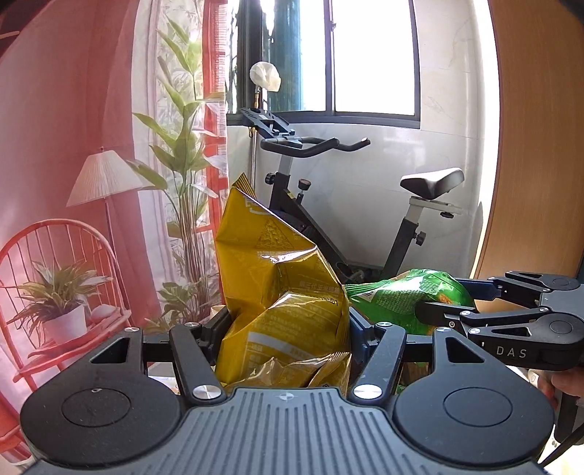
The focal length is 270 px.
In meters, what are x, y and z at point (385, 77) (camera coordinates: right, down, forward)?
(0.498, -0.853, 1.112)

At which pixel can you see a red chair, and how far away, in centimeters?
(66, 285), 52.7 centimeters

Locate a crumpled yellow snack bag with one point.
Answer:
[277,292]

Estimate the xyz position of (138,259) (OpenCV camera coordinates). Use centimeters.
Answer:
(-44.0, 3.6, 72.6)

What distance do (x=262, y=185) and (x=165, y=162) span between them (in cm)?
83.1

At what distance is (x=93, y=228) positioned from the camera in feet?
1.91

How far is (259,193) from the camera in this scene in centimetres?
154.4

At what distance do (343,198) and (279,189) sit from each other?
1.113 feet

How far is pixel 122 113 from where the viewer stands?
0.57 meters

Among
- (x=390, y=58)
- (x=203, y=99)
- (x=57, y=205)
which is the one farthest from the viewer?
(x=390, y=58)

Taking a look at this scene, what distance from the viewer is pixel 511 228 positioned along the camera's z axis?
469 mm

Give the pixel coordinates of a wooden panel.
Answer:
(537,146)

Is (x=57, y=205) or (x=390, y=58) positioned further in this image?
(x=390, y=58)

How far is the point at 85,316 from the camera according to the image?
585 mm

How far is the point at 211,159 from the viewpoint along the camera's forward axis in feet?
2.94

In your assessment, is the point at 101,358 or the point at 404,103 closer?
the point at 101,358

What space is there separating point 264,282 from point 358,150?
3.949ft

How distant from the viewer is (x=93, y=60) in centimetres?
43.1

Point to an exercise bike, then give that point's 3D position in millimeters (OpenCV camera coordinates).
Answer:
(403,243), at (433, -13, 951)

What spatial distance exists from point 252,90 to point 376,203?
995mm

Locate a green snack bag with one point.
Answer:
[398,296]

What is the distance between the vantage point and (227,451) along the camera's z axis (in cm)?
4.1
